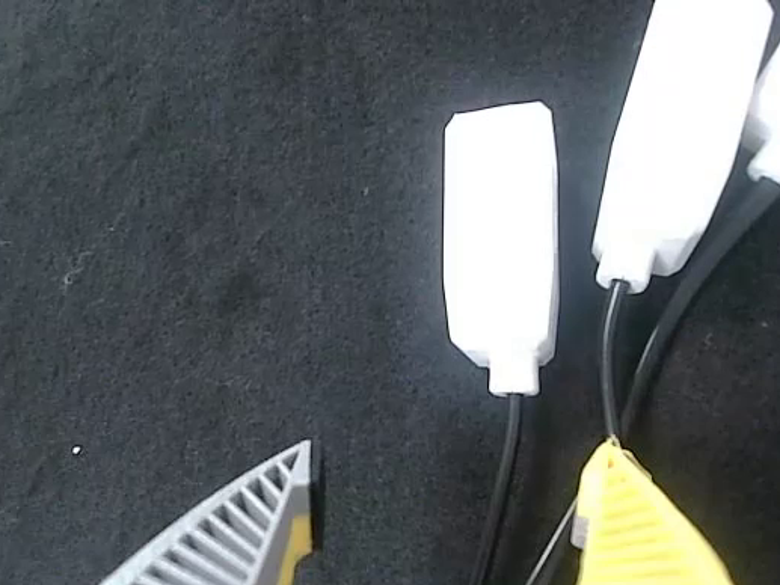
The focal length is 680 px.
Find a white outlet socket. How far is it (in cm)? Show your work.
Pixel: (501, 241)
Endpoints: (498, 106), (502, 396)
Span in the image = √((502 - 498)² + (396 - 106)²) = 290 px
Actual span ≈ 5.8 cm
Depth = focal length · actual span / span in the image = 680 · 5.8 / 290 = 13.6 cm
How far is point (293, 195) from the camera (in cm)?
18.5
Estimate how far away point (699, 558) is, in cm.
9.5
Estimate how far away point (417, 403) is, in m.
0.160
